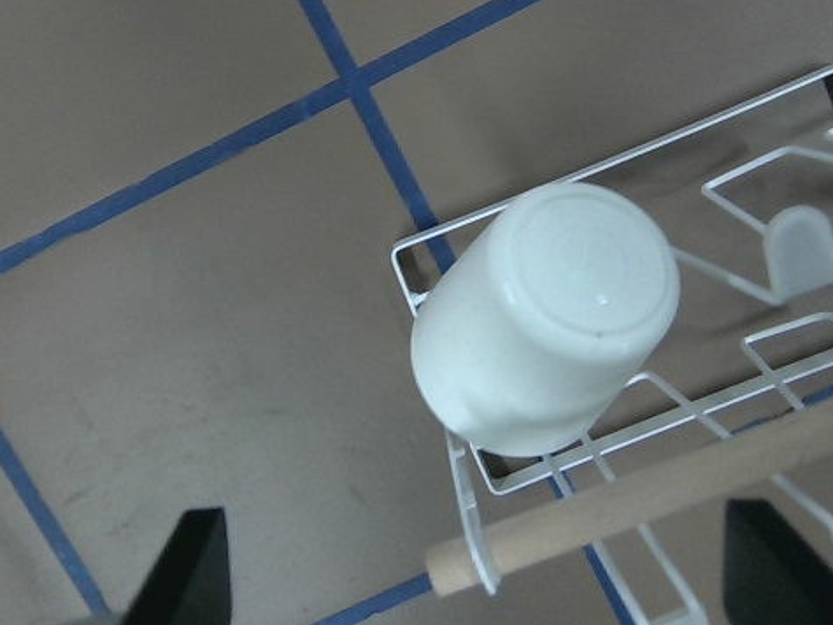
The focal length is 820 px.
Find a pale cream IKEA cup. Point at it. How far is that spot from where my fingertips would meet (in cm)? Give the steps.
Where the fingertips would meet: pixel (470, 522), depth ≈ 16.0 cm
Pale cream IKEA cup: pixel (556, 302), depth ≈ 22.2 cm
Forward = object depth − fingertip depth = 22.2 − 16.0 = 6.2 cm
Right of the fingertips ≈ 2.8 cm
Down from the fingertips ≈ -3.7 cm
Straight-line distance = √(forward² + right² + down²) = √(6.2² + 2.8² + (-3.7)²) = 7.7 cm
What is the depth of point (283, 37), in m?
0.372
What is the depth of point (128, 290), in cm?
39.0
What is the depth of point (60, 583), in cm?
41.3
